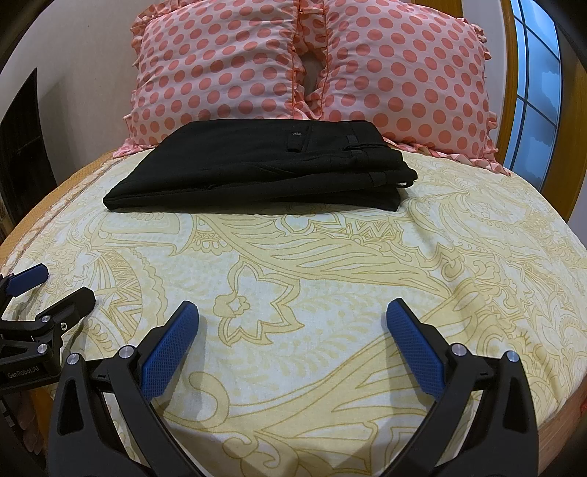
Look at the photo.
the surface at (412, 366) observed depth - 73 millimetres
d(the surface at (252, 414), the surface at (367, 260)) - 108 millimetres
depth to the surface at (139, 262) - 137 millimetres
